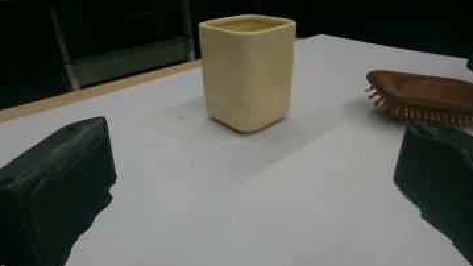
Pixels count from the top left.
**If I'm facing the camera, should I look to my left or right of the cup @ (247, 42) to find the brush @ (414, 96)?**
left

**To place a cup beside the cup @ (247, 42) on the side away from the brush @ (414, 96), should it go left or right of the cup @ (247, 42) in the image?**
left

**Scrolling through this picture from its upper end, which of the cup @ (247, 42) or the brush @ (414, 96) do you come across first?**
the cup

